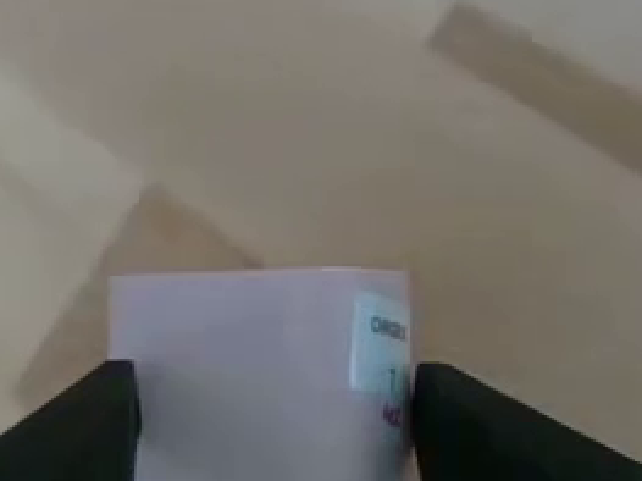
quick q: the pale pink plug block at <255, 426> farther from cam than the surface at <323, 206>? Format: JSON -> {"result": false}
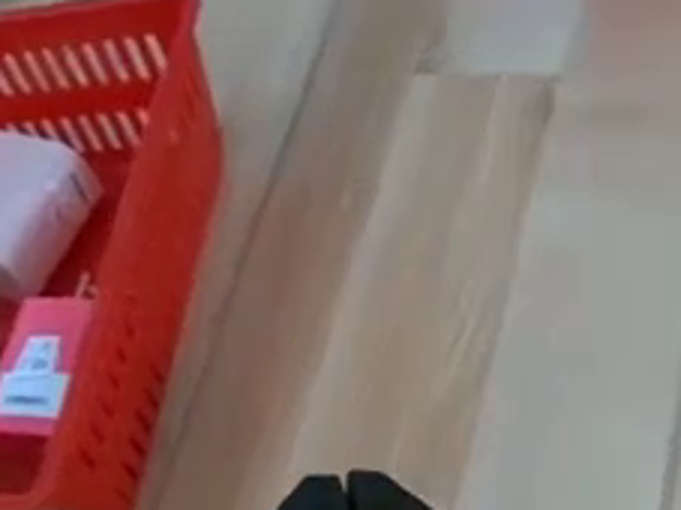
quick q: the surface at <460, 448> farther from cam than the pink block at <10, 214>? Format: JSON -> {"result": false}
